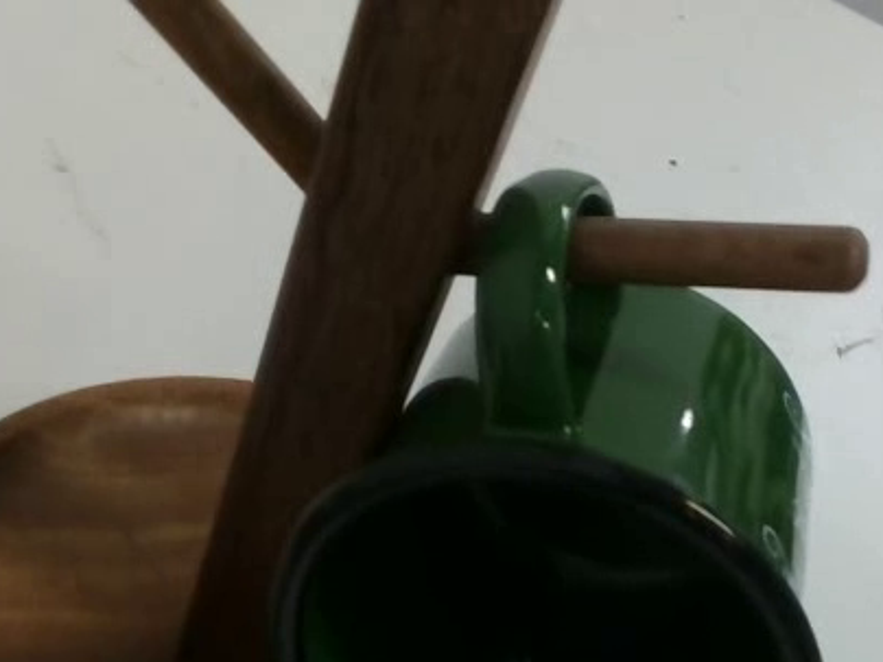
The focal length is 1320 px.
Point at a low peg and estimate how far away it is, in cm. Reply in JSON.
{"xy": [713, 254], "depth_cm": 19.5}
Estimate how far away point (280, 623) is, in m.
0.216
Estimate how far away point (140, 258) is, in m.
0.360
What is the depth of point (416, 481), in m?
0.197
